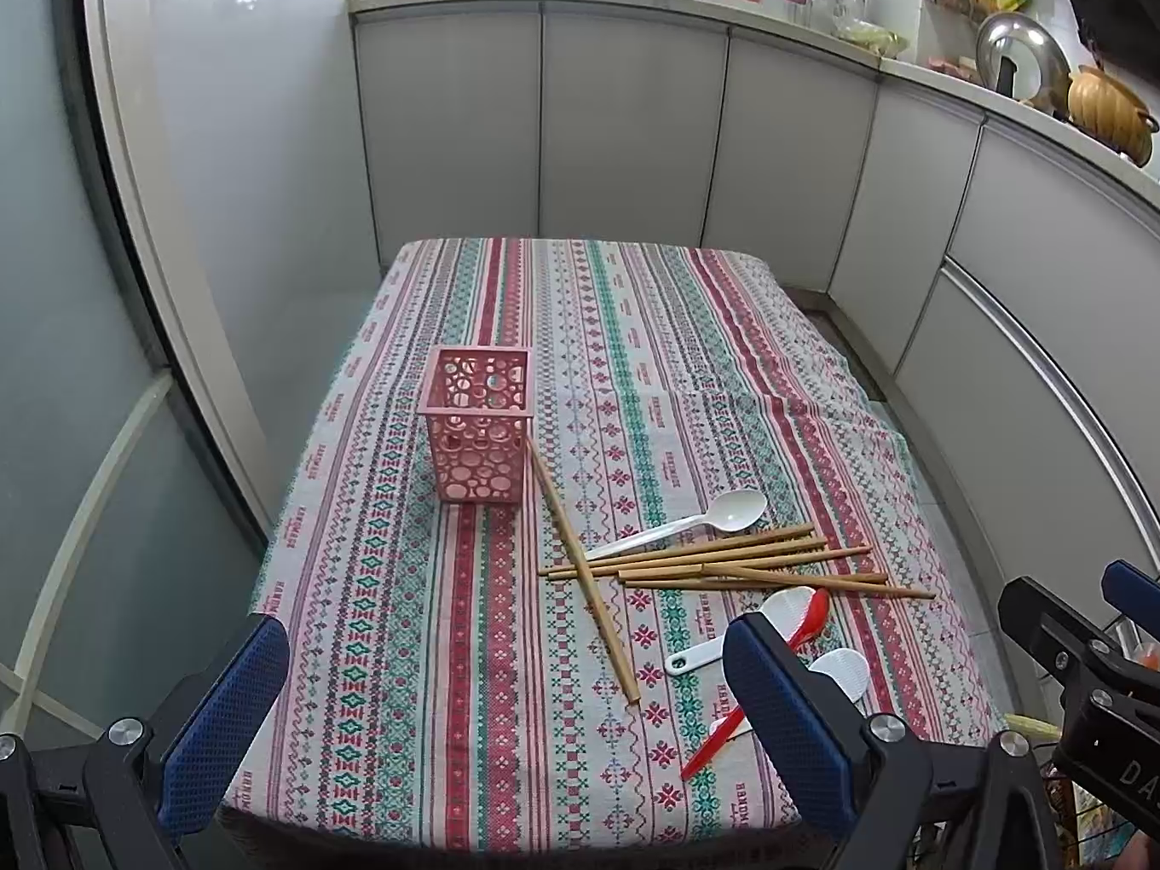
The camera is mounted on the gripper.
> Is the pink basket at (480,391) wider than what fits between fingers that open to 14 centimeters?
No.
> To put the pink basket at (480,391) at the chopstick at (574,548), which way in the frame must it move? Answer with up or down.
Down.
